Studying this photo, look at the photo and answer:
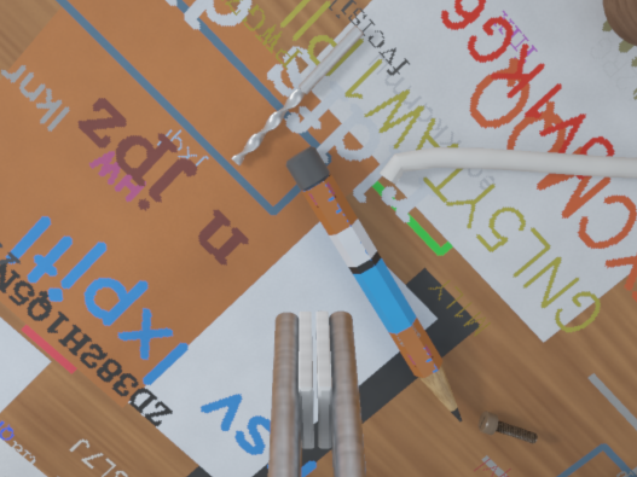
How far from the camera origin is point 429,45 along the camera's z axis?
0.183 meters

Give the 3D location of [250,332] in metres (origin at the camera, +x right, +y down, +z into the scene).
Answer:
(-0.023, 0.033, 0.206)

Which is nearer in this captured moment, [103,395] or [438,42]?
[438,42]

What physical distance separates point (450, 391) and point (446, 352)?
1.3 centimetres

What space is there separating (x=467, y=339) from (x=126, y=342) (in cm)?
11.8

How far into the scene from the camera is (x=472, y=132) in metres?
0.189

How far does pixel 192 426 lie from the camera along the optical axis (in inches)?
8.44

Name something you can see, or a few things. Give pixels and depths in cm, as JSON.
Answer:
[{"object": "pencil", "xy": [370, 272], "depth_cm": 19.0}, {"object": "bolt", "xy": [494, 425], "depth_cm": 20.5}]

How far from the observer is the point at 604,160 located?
18.5cm

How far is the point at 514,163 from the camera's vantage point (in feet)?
0.607

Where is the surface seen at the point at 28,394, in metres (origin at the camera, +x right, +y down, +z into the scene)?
(-0.105, 0.056, 0.212)

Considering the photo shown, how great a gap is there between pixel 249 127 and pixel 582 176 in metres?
0.106

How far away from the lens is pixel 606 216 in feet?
0.639

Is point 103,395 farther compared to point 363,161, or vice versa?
point 103,395

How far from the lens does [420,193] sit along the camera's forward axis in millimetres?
194

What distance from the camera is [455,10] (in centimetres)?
18.1

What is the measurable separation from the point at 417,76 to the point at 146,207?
9.6cm
